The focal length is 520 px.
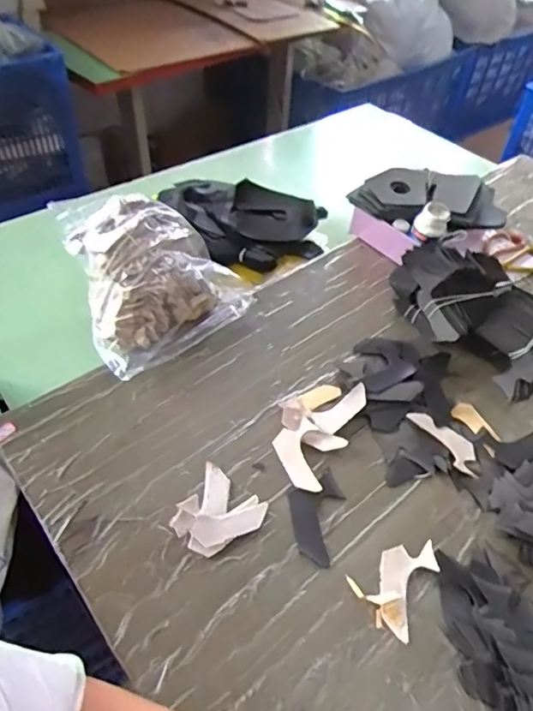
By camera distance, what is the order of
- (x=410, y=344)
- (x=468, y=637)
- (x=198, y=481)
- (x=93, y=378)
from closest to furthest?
(x=468, y=637) → (x=198, y=481) → (x=93, y=378) → (x=410, y=344)

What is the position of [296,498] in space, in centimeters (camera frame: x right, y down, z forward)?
(3.5, 16.5, 60.3)

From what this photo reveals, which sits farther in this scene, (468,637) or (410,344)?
(410,344)

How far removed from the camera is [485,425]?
27.33 inches

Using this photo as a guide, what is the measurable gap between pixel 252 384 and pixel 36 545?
0.361 metres

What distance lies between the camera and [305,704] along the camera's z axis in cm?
46.6

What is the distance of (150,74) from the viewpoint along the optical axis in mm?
1544

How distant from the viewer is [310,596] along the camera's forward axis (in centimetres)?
52.9

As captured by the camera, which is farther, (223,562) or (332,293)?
(332,293)

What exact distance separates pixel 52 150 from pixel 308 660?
5.026 ft

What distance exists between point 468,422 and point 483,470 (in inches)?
2.79

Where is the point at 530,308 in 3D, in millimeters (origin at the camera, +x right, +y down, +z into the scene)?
(384, -68, 756)

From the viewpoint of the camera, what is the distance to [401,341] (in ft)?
2.577

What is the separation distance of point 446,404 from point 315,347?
19.9 cm

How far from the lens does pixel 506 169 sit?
3.724 ft

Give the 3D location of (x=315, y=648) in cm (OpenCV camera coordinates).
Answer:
(4.7, 28.1, 49.8)

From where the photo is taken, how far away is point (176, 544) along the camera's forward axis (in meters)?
0.550

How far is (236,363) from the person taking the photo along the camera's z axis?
730mm

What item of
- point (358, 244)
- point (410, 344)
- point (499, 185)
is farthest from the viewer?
point (499, 185)

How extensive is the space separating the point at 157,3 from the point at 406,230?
4.679 ft

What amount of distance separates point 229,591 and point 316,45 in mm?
2362

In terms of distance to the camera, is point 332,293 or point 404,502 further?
point 332,293

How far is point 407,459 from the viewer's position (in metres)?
0.648
